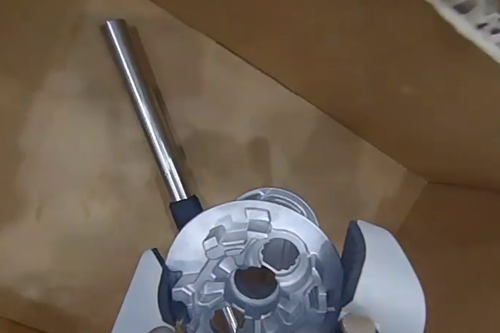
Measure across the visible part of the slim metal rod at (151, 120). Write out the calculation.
Real size: about 10.9 cm
Edges: (113, 19), (181, 199)
Size in the image = sqrt((181 - 113)^2 + (199 - 19)^2) = 192 px
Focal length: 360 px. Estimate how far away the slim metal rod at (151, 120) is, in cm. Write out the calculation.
Distance = focal length * real size / size in the image = 360 * 10.9 / 192 = 20.4 cm
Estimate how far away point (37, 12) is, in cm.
20.1
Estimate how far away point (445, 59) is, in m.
0.118
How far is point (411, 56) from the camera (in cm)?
12.7
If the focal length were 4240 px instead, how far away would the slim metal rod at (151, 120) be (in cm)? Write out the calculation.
Distance = focal length * real size / size in the image = 4240 * 10.9 / 192 = 240.7 cm
